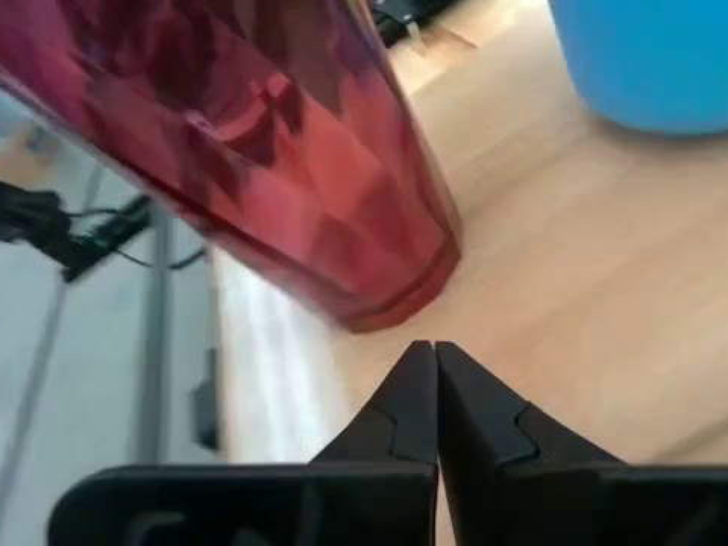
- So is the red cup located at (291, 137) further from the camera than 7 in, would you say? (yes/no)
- no
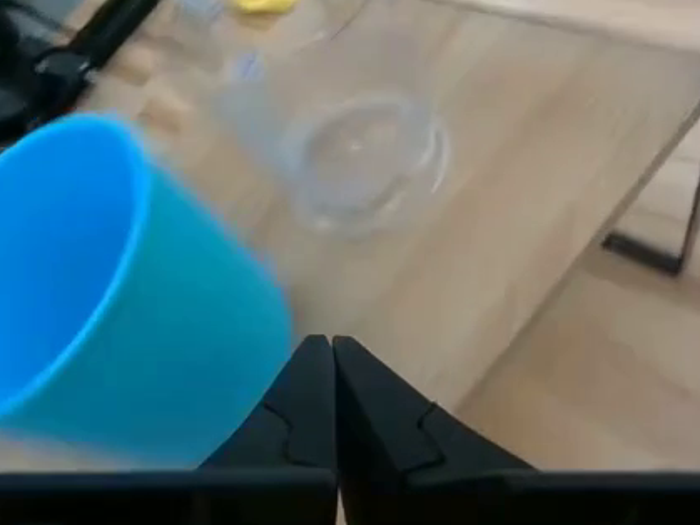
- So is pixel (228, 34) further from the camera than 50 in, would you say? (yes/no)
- no
